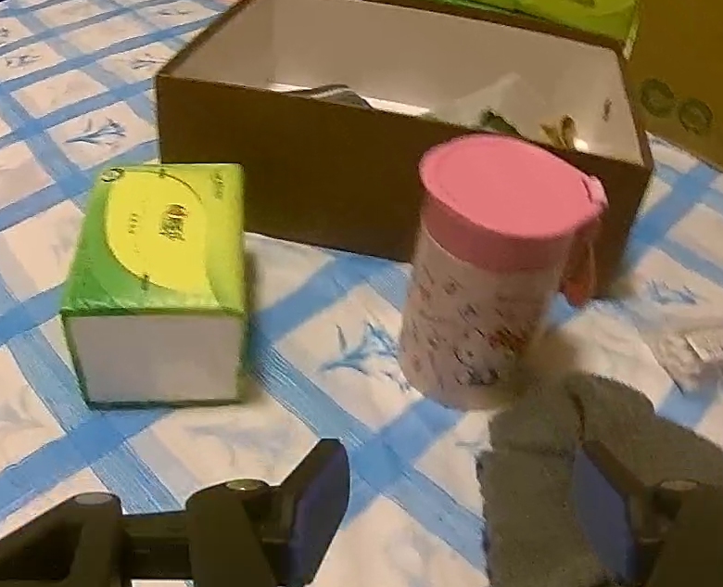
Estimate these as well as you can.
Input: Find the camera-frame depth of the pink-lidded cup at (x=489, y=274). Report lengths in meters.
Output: 0.343 m
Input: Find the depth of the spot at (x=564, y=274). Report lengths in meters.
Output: 0.378 m
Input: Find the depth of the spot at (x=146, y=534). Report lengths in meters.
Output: 0.091 m
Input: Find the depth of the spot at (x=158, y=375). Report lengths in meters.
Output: 0.372 m
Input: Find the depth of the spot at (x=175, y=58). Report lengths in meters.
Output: 0.468 m
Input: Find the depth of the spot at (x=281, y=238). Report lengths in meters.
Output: 0.509 m
